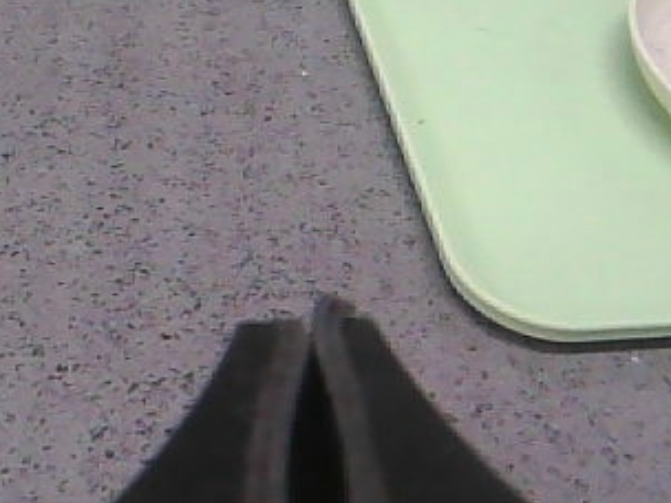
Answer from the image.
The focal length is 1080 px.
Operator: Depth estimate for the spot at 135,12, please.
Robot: roughly 45.4 cm
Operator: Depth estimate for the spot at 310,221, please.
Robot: roughly 37.1 cm
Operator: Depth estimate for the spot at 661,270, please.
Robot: roughly 37.2 cm
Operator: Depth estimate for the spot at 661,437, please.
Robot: roughly 32.4 cm
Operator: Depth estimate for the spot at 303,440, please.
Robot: roughly 10.8 cm
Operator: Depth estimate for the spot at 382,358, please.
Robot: roughly 11.0 cm
